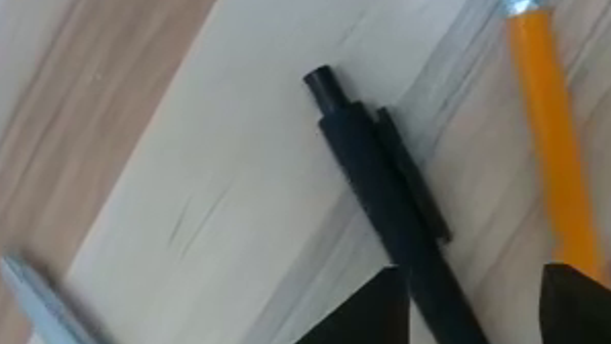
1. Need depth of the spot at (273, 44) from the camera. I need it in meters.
0.135 m
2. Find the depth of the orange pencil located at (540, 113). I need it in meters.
0.115 m
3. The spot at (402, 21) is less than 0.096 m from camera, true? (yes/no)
No
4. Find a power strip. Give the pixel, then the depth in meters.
I can't spot any power strip.
